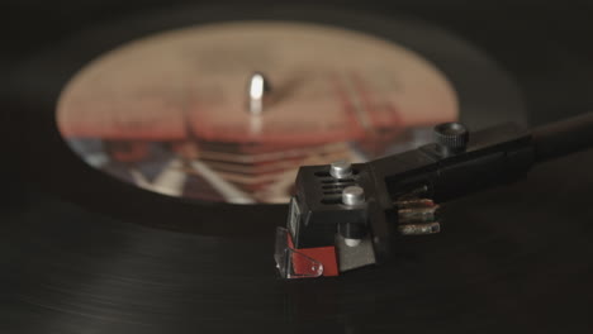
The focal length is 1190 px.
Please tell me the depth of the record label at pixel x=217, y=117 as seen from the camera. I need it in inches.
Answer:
About 11.4 in.
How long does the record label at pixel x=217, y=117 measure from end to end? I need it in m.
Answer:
0.098 m, roughly.
